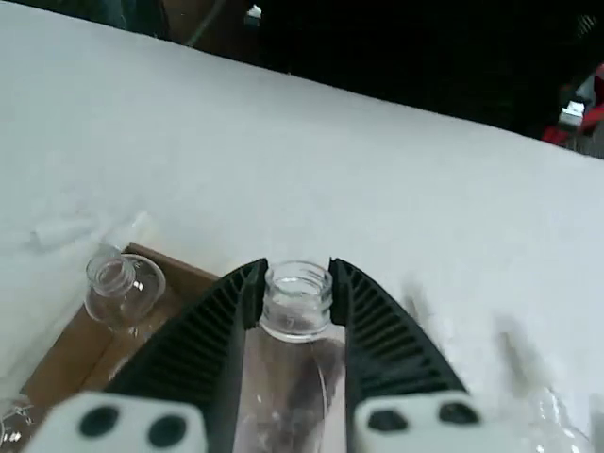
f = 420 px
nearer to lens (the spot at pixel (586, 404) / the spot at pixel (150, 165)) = the spot at pixel (586, 404)
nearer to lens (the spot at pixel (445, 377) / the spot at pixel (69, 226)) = the spot at pixel (445, 377)
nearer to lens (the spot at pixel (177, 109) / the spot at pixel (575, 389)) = the spot at pixel (575, 389)
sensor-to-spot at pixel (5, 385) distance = 286mm
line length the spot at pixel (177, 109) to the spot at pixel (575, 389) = 416mm
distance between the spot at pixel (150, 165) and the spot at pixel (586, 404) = 394mm
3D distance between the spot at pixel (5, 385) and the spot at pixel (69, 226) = 128mm
